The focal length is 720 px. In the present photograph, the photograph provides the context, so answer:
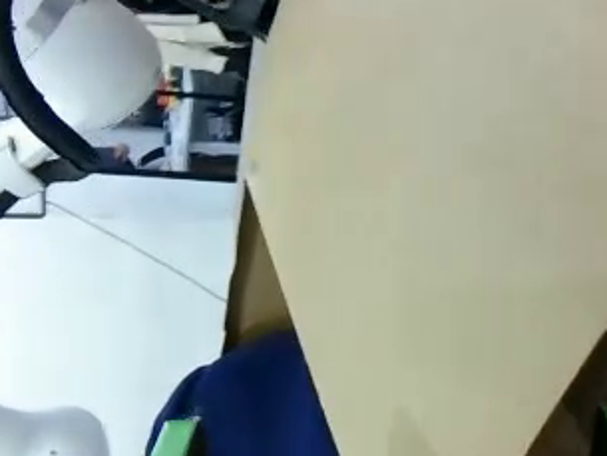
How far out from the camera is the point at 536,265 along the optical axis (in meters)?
0.127

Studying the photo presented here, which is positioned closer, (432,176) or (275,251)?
(432,176)

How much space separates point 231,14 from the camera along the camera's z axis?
1.246 feet

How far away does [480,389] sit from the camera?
136mm

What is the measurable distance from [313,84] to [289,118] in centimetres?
2.6

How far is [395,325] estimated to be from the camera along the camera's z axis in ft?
0.569

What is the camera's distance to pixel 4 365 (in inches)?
69.36

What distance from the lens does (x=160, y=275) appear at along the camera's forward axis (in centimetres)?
184.9

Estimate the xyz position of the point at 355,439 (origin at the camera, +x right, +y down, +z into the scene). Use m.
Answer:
(0.013, 0.056, 0.185)

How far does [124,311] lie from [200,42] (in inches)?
27.93

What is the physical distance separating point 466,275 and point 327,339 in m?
0.074

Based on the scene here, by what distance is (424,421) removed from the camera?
15.3 cm

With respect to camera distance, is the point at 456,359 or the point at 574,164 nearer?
the point at 574,164

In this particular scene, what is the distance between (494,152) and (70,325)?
179.6cm

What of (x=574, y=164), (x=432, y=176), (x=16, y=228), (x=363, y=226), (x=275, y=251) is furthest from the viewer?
(x=16, y=228)

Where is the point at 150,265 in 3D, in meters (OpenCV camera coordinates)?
(-0.396, 0.097, 1.840)

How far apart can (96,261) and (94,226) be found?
9.1 cm

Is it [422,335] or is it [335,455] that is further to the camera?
[335,455]

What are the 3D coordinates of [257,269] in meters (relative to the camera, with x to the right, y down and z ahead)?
(-0.023, 0.021, 0.367)

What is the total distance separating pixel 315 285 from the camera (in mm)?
229

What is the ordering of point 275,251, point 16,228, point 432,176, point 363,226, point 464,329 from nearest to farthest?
point 464,329, point 432,176, point 363,226, point 275,251, point 16,228

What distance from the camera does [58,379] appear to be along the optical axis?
5.928 ft

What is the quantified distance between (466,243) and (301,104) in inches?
5.23
